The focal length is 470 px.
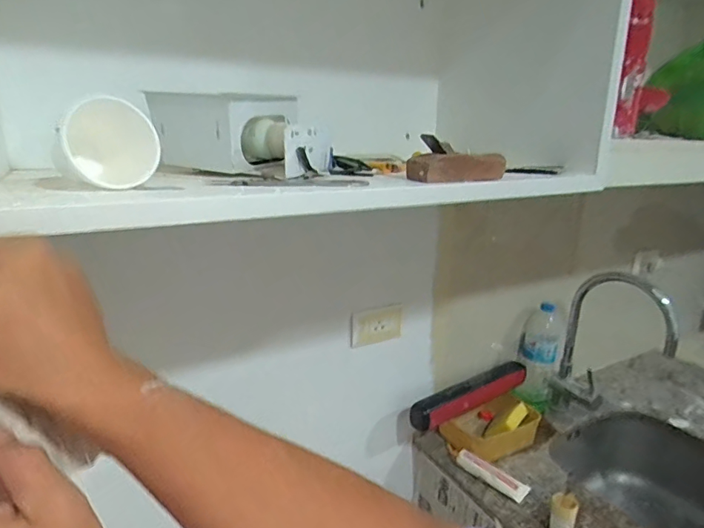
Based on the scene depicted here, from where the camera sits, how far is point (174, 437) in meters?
0.272

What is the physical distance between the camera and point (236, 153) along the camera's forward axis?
20.71 inches

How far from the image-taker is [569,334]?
1194 millimetres

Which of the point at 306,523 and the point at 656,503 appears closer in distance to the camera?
the point at 306,523

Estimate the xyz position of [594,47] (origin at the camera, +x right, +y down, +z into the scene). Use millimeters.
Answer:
(317, -284, 619)

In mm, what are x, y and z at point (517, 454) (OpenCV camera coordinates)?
(370, 426, 1056)

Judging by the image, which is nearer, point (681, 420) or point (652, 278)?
point (681, 420)

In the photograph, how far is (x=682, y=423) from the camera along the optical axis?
1.208 meters

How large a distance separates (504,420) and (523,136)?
64.5 centimetres

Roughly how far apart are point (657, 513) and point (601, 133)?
44.30 inches

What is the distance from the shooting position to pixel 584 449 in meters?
1.335

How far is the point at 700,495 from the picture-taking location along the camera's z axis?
117.3cm

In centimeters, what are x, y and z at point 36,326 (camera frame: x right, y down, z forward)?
(-17.2, 3.4, 25.8)

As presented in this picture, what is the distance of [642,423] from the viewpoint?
1238 millimetres

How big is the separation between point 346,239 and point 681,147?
0.605 metres

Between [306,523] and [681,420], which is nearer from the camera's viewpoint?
[306,523]

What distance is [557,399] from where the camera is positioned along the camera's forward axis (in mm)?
1225

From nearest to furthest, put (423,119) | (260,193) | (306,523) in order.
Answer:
(306,523) → (260,193) → (423,119)

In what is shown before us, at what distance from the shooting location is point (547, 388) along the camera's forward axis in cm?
122.3

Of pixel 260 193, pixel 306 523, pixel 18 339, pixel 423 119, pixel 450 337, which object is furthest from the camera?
pixel 450 337

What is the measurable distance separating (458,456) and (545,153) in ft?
2.070

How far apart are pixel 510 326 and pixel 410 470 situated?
475 mm

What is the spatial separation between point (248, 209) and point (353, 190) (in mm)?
107
